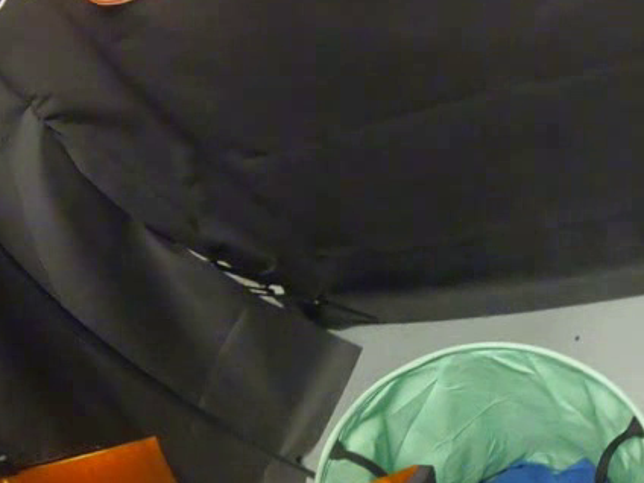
- Depth check: which is nearer the camera, the surface at column 391, row 344 or the surface at column 546, row 202?
- the surface at column 546, row 202
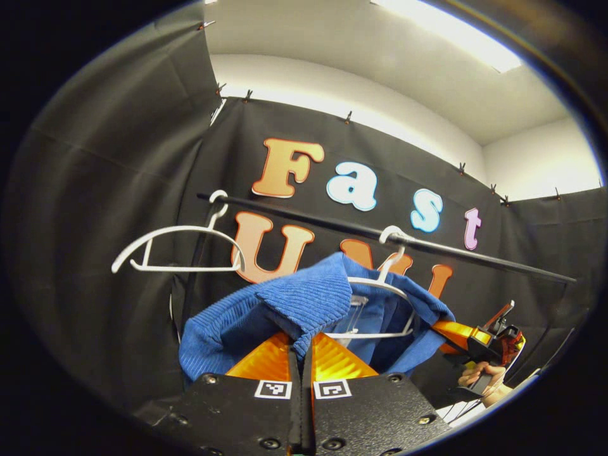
- Depth check: which is nearer the camera, the surface at column 255, row 256 or the surface at column 368, row 303?
- the surface at column 368, row 303
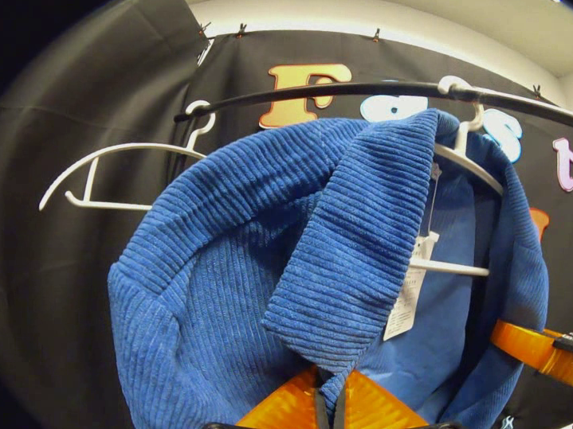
- Depth check: which is nearer the camera, the surface at column 526, row 247 or the surface at column 336, row 242?
- the surface at column 336, row 242
